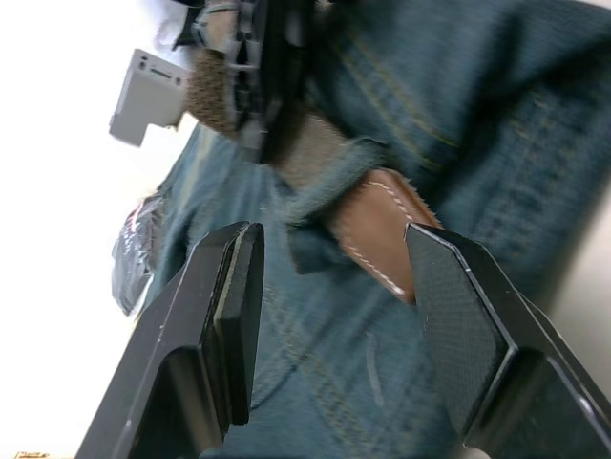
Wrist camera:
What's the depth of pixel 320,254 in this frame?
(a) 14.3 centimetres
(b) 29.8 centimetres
a
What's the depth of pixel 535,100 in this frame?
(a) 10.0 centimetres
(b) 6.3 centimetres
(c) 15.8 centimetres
a
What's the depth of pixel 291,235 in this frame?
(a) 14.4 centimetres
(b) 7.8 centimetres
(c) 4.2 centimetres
a
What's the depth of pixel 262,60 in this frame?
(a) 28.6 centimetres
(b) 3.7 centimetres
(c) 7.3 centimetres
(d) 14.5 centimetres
d
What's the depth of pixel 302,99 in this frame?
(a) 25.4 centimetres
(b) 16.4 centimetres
b
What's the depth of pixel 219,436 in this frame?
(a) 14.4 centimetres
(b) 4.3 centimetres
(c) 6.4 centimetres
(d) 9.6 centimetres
c
